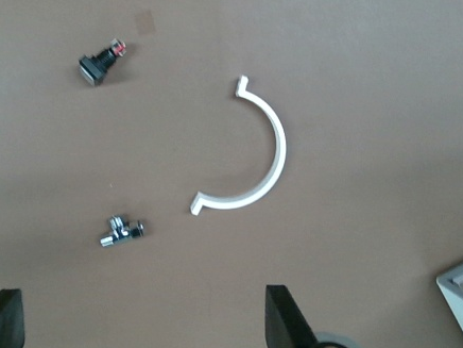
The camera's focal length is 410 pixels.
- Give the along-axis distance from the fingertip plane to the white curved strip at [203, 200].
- About 38.8 centimetres along the axis.
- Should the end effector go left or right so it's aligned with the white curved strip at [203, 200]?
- From what I can see, right.
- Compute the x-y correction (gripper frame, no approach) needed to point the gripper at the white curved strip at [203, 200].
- It's 5.2 centimetres to the right and 5.2 centimetres down.
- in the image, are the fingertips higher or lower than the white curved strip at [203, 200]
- In the image, the fingertips appear lower than the white curved strip at [203, 200].
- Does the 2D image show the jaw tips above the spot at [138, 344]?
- Yes.
